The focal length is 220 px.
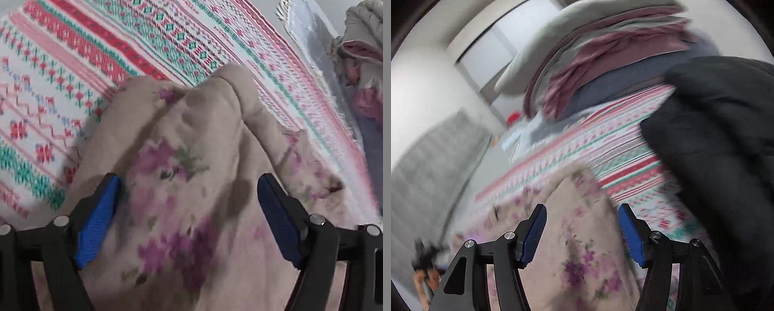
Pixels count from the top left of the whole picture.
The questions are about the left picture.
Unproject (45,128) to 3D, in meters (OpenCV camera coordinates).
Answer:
(-0.113, -0.017, 0.140)

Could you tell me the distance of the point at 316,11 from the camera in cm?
74.9

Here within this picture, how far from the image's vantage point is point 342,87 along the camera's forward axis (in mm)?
542

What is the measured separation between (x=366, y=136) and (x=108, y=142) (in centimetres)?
79.0

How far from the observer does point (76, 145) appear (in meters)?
0.153

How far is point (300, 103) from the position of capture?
0.373 meters

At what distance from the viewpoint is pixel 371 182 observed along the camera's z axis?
662mm

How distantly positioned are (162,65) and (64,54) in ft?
0.329

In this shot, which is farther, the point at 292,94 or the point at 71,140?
the point at 292,94

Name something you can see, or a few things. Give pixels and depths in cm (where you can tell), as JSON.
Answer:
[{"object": "beige floral garment", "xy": [184, 174]}, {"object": "patterned rug", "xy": [113, 16], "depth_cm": 18.5}]

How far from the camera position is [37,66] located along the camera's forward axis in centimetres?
13.8

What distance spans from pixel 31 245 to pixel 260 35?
43.0 centimetres

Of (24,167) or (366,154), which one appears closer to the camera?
(24,167)

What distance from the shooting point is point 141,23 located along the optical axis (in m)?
0.202

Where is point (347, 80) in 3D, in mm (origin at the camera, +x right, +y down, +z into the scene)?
(503, -220, 537)

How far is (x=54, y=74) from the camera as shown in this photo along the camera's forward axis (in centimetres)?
14.7

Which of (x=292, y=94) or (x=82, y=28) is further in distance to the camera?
(x=292, y=94)

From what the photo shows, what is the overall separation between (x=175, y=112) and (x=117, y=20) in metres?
0.132
